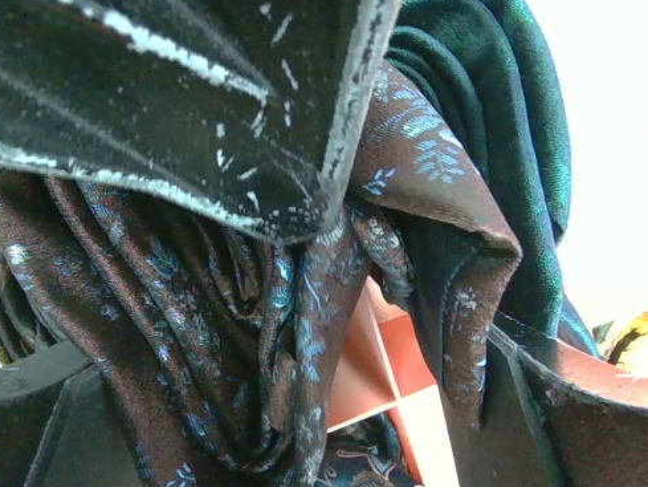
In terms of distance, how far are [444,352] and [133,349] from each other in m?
0.054

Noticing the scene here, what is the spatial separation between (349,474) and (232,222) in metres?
0.114

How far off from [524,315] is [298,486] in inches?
2.41

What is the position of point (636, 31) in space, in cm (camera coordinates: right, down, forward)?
(9.4, -6.3, 15.4)

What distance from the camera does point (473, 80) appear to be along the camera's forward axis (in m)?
0.143

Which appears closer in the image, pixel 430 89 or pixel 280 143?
pixel 280 143

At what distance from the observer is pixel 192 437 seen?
0.304 feet

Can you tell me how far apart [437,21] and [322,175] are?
0.099 m

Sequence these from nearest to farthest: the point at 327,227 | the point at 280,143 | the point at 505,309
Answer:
the point at 280,143
the point at 327,227
the point at 505,309

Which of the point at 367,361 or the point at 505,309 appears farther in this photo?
the point at 367,361

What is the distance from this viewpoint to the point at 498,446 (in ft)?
0.312

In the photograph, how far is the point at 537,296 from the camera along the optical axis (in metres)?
0.116

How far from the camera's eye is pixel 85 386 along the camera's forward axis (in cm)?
8.0

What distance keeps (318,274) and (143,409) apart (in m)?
0.038

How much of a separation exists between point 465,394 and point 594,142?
9.9 centimetres

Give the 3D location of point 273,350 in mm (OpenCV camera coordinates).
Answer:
(-9, 19, 94)

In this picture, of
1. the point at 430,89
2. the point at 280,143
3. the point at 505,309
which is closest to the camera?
the point at 280,143

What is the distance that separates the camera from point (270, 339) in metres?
0.092

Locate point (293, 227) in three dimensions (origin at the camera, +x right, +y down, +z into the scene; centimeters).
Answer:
(-0.4, -0.2, 7.6)

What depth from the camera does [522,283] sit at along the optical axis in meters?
0.118

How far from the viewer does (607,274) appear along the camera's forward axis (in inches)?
6.34

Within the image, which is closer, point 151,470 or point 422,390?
point 151,470

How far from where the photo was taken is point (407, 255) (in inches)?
3.68
